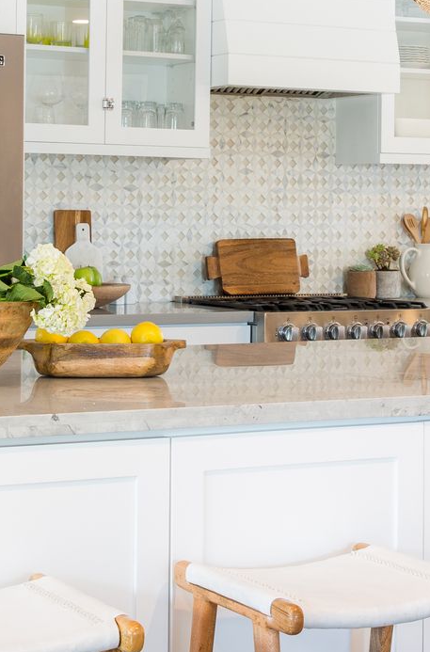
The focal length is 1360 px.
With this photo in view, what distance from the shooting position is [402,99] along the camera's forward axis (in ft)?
17.9

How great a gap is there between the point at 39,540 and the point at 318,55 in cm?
330

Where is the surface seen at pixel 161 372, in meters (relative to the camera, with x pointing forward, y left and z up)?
(2.70, 0.11, -0.09)

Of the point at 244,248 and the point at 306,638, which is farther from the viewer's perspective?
the point at 244,248

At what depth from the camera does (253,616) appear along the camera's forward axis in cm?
204

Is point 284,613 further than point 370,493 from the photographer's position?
No

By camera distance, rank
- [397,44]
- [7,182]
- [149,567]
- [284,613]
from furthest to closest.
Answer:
1. [397,44]
2. [7,182]
3. [149,567]
4. [284,613]

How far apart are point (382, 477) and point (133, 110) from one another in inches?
110

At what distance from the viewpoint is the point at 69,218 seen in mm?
5274

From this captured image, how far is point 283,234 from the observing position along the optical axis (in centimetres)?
569

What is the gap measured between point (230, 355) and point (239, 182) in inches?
95.7

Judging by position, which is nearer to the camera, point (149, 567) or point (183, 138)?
point (149, 567)

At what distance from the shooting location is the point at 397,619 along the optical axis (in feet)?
6.66

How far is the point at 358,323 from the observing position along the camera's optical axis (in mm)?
4986

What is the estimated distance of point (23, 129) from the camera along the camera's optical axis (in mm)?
4518

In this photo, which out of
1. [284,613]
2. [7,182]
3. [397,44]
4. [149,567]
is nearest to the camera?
[284,613]

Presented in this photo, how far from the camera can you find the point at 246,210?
5.60 metres

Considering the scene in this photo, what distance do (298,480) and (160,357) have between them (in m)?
0.40

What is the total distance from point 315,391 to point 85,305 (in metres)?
0.46

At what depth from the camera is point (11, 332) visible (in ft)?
7.99

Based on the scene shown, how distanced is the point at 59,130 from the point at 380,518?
2.76 meters

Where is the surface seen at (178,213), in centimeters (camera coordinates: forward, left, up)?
(548, 15, 45)

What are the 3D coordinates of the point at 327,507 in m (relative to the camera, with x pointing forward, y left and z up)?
(2.47, -0.21, -0.33)
